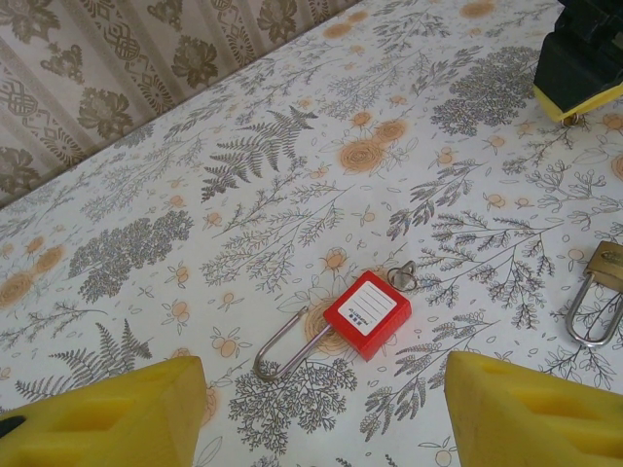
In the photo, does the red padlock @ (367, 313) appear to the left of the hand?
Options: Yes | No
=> No
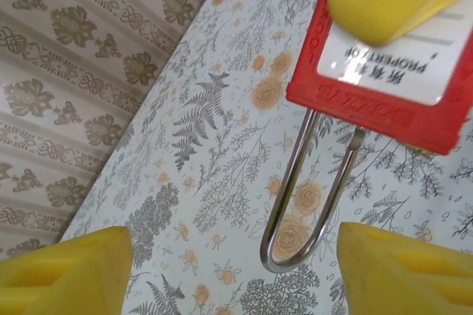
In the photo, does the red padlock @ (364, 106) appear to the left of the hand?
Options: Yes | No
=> No
